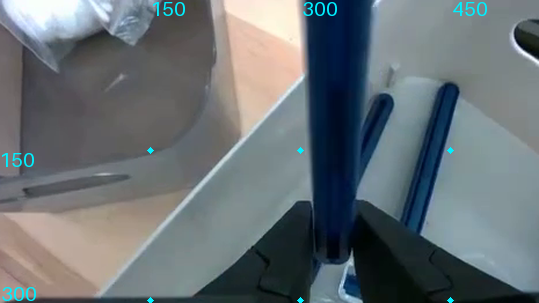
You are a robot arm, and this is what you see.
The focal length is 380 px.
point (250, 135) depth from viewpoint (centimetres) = 11.8
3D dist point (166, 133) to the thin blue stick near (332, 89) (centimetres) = 16.1
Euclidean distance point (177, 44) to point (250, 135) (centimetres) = 13.1
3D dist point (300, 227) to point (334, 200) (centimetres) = 1.0
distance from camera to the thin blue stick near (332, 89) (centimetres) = 6.6
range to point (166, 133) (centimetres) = 21.2
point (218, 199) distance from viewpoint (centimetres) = 12.8
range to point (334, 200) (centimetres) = 8.3
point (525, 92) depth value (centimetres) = 15.3
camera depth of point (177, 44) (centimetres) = 22.6
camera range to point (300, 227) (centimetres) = 8.6
